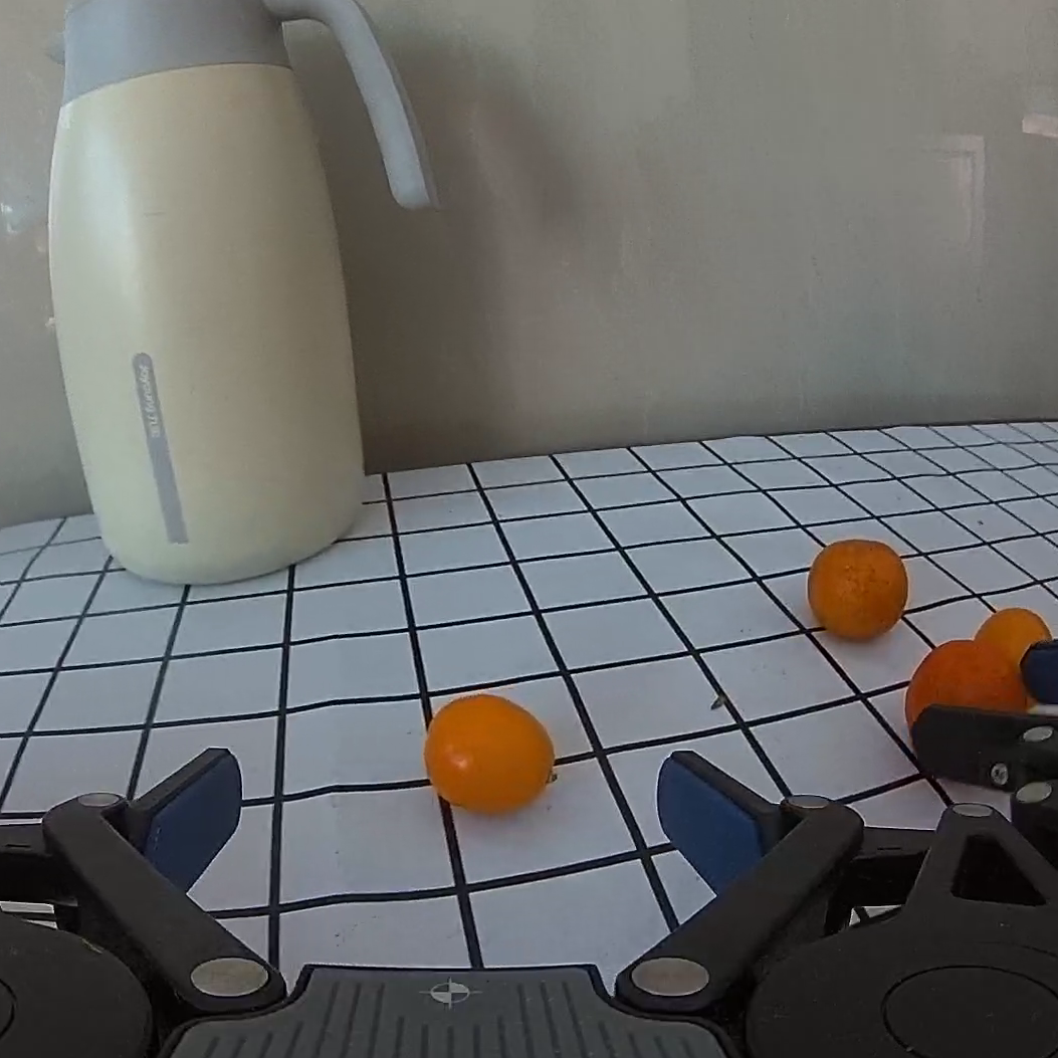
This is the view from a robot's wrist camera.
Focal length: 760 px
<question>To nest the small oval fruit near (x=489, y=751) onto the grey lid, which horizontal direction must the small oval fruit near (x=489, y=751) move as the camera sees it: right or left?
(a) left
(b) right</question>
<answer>(a)</answer>
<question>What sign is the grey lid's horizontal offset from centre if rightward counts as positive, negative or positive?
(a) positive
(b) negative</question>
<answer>(b)</answer>
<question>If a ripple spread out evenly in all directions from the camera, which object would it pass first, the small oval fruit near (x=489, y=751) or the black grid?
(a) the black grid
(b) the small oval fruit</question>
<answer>(b)</answer>
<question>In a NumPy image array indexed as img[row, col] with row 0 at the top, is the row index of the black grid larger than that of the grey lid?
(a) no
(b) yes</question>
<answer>(b)</answer>
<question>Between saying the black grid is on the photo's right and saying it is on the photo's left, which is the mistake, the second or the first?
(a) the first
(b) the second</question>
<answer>(a)</answer>
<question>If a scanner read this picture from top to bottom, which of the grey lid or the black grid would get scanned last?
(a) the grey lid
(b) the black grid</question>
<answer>(b)</answer>
